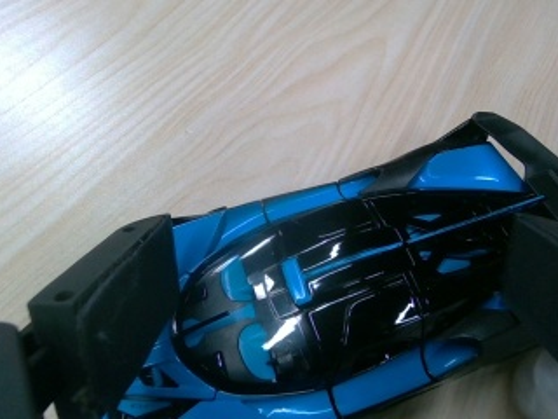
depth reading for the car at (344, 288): 3.5 inches
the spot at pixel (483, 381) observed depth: 4.2 inches
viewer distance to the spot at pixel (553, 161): 4.2 inches
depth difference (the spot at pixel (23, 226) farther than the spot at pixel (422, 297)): 2.0 inches
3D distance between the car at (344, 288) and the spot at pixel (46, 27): 8.2 inches
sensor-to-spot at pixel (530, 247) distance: 2.9 inches
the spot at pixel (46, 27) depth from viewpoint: 7.9 inches
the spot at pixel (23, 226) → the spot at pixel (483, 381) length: 6.3 inches
